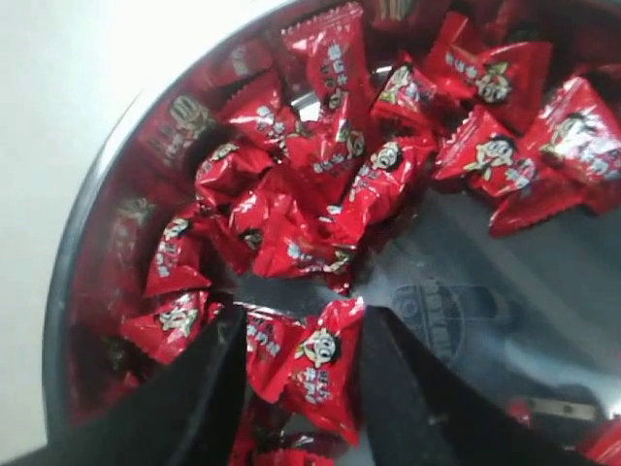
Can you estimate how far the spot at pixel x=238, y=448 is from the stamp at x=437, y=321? Approx. 75 millimeters.
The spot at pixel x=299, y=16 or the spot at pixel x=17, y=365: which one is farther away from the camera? The spot at pixel x=17, y=365.
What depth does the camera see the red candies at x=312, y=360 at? Approx. 153 millimeters.
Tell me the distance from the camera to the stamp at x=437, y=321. Approx. 160 millimeters.
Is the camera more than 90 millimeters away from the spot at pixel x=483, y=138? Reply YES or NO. YES.
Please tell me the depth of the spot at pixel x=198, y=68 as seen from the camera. Approx. 173 millimeters.
